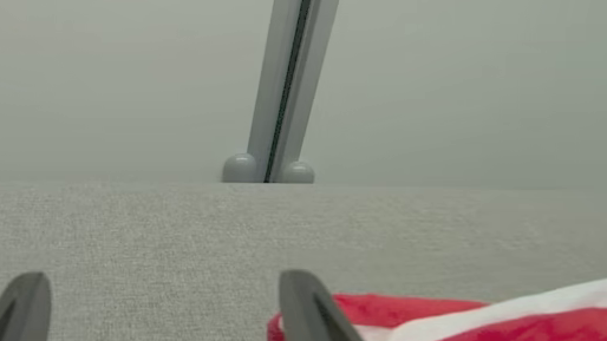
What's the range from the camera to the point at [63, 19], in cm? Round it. Close to 57 cm.
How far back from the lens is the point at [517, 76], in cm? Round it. Roughly 75 cm.
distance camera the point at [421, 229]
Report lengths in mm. The depth is 346 mm.
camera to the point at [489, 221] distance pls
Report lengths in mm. I'd say 374 mm.
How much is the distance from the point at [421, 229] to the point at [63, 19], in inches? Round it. About 17 in.
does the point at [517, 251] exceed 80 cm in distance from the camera no
